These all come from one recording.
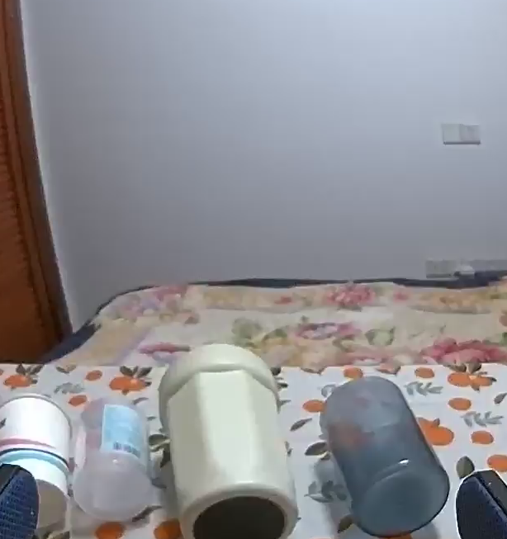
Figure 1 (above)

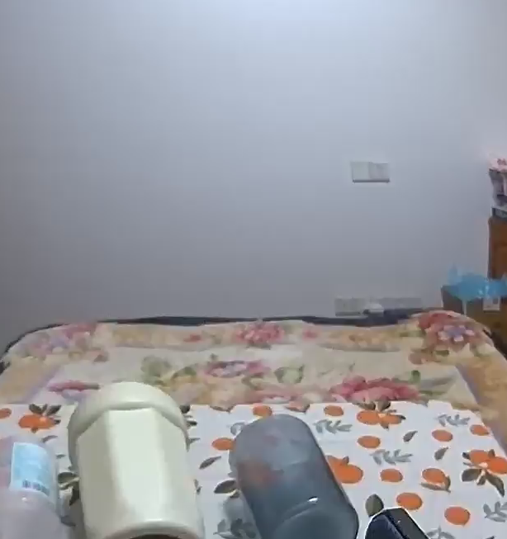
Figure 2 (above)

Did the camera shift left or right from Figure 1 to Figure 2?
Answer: right
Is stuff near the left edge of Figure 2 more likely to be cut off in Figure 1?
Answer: no
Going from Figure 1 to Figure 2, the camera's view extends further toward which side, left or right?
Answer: right
